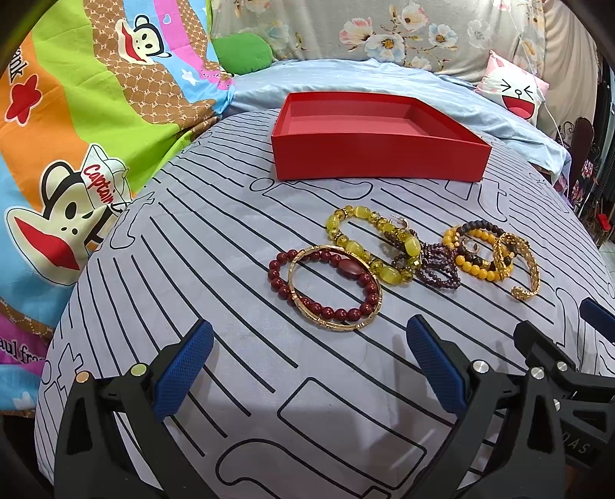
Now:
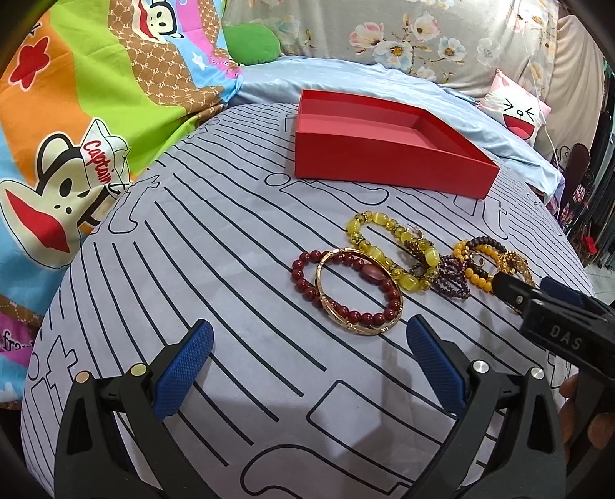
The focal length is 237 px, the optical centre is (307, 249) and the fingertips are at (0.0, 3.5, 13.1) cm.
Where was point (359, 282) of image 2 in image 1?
[336, 279]
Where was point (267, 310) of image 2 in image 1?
[244, 310]
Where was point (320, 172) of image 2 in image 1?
[302, 172]
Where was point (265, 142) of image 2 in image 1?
[252, 149]
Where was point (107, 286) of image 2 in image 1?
[108, 296]
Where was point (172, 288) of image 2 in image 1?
[163, 295]
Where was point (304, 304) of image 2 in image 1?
[279, 303]
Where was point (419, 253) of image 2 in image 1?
[400, 243]
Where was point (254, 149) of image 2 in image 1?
[242, 157]
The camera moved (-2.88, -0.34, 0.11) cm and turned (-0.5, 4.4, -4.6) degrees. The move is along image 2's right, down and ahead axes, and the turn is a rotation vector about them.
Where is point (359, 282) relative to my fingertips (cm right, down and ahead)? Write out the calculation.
Match in image 1: (336, 279)
Lens distortion: small
Corrected for the turn = (336, 279) rotated by (0.5, -4.4, 4.6) degrees = (315, 278)
Shift in x = 315 − 359 = -44 px
Pixels from centre = 315 − 307 = 8 px
Depth = (focal length × move right − pixels from centre × move ahead) / shift = (237 × (-2.88) − 8 × 0.11) / (-44) = (-682.56 − 0.88) / (-44) = -683.44 / (-44) = 15.5 cm
Right of the camera ≈ 3.5 cm
Down from the camera ≈ 2.3 cm
From the fingertips = (right, down, depth) − fingertips = (3.5, 2.3, 15.5) − (0.0, 3.5, 13.1) = (3.5, -1.2, 2.4) cm
Would the fingertips close on that exact spot? no
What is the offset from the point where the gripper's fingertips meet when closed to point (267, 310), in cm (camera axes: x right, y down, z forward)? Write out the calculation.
Match in image 1: (244, 310)
Lens distortion: small
Corrected for the turn = (244, 310) rotated by (0.5, -4.4, 4.6) degrees = (219, 303)
Shift in x = 219 − 267 = -48 px
Pixels from centre = 219 − 307 = -88 px
Depth = (focal length × move right − pixels from centre × move ahead) / shift = (237 × (-2.88) − (-88) × 0.11) / (-48) = (-682.56 − (-9.68)) / (-48) = -672.88 / (-48) = 14.0 cm
Right of the camera ≈ -2.5 cm
Down from the camera ≈ 3.7 cm
From the fingertips = (right, down, depth) − fingertips = (-2.5, 3.7, 14.0) − (0.0, 3.5, 13.1) = (-2.5, 0.2, 0.9) cm
Would the fingertips close on that exact spot? maybe
